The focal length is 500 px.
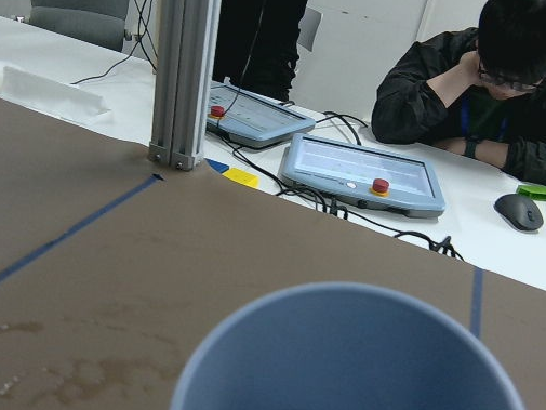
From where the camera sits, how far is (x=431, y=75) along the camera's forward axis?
1.181 meters

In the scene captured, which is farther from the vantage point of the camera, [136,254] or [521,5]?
[521,5]

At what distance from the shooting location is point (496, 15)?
1.010 metres

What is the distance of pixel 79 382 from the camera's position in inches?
14.14

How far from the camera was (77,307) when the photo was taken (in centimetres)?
41.9

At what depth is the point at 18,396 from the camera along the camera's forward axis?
341 mm

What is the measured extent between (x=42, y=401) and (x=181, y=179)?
1.121 ft

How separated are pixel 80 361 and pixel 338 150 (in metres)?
0.724

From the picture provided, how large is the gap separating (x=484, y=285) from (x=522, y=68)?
0.649m

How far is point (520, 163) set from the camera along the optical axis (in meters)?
1.121

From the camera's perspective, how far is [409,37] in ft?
7.434

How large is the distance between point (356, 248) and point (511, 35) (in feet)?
2.279

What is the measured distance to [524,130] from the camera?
117.8 centimetres

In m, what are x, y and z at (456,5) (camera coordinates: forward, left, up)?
(2.149, -0.811, 0.879)

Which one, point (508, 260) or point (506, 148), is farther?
point (506, 148)

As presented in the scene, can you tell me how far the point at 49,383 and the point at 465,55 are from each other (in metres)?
1.100

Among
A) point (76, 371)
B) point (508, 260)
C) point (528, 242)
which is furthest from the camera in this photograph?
point (528, 242)

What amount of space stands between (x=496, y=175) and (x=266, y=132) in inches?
21.29

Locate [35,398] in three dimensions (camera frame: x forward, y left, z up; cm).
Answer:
(34.2, 15.8, -12.8)

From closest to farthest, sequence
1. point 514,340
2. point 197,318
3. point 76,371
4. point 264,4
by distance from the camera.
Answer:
point 76,371 < point 197,318 < point 514,340 < point 264,4

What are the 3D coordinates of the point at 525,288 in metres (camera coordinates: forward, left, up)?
(0.561, -0.286, -0.094)

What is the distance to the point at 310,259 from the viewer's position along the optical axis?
1.765 feet

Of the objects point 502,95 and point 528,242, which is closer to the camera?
point 528,242
